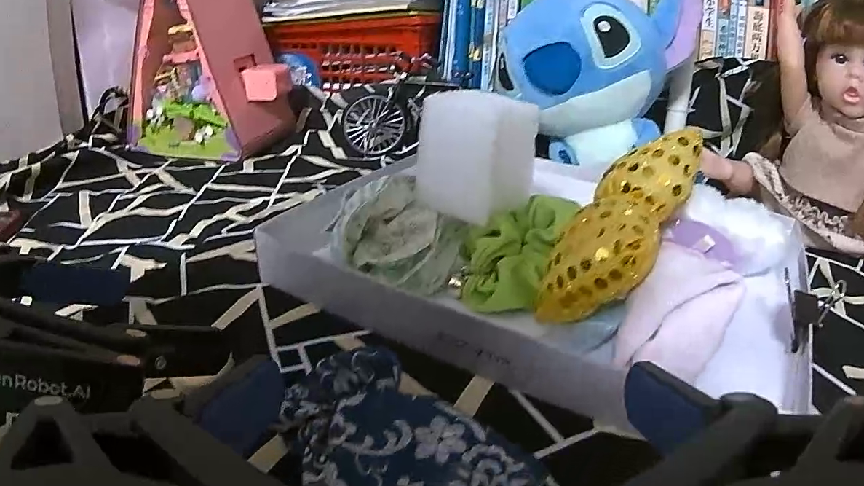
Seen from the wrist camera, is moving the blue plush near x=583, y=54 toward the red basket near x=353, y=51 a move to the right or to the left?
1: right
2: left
2: left
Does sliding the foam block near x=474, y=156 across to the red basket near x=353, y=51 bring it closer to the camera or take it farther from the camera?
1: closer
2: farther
2: farther
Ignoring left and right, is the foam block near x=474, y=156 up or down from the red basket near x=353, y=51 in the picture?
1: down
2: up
1: down
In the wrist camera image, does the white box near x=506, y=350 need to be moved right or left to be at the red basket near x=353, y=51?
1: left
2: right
1: left
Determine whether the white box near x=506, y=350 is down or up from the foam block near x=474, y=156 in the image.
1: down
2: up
1: down
